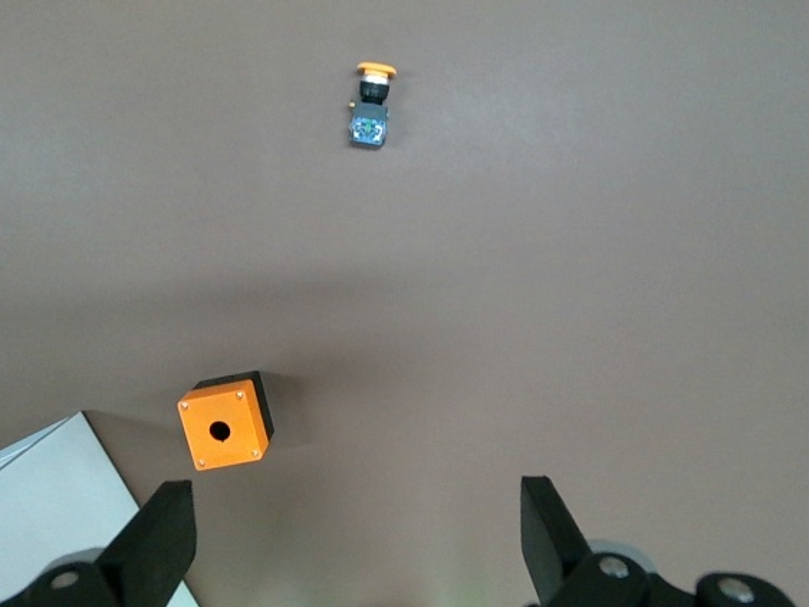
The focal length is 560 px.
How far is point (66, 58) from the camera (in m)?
0.566
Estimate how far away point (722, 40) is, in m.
0.558
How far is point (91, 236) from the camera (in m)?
0.599
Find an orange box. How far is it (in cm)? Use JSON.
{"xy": [226, 419], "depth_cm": 57.0}
